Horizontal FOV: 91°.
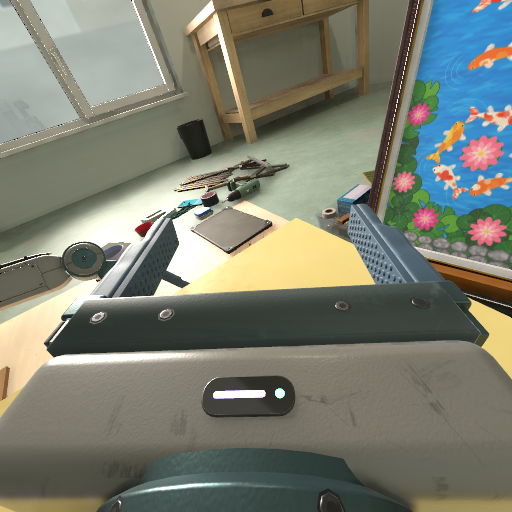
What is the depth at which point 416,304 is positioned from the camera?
0.068 meters

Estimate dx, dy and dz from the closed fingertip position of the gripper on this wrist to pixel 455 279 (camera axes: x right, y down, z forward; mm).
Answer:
(398, 67, 346)

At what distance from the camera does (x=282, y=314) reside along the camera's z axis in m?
0.070

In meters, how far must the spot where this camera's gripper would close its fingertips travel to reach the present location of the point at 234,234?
0.768

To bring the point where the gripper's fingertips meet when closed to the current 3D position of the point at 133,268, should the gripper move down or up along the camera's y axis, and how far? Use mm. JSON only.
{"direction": "down", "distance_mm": 26}

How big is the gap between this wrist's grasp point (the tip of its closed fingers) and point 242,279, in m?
0.201

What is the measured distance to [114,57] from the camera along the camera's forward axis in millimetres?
3195

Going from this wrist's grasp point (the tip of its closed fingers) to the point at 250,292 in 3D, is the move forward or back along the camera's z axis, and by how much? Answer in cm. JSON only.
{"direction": "back", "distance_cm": 8.4}

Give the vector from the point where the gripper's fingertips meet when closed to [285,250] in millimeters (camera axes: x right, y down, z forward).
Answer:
(42, 11, 220)

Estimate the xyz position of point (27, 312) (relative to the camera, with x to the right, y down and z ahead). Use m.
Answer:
(-0.804, 0.199, 0.890)

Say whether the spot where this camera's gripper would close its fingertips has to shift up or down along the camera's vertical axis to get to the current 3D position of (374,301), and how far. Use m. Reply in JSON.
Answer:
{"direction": "down", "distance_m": 0.032}

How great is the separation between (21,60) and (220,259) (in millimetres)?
3865

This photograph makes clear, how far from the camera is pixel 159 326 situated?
70 millimetres

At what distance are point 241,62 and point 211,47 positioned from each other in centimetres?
42.6

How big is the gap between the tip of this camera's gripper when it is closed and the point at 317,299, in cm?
9.6

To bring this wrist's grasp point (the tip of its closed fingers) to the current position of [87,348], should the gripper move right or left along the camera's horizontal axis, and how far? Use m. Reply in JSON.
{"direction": "left", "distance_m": 0.047}

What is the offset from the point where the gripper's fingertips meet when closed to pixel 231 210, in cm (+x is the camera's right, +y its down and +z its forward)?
(-10.9, -17.8, 93.7)

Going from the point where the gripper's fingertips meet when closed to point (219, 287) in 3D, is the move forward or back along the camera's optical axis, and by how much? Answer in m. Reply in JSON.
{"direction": "forward", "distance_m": 0.192}

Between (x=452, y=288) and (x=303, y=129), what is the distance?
7.304 ft

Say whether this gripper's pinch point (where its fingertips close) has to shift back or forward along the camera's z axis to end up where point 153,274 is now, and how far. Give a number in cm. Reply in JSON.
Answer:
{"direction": "back", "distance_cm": 3.1}
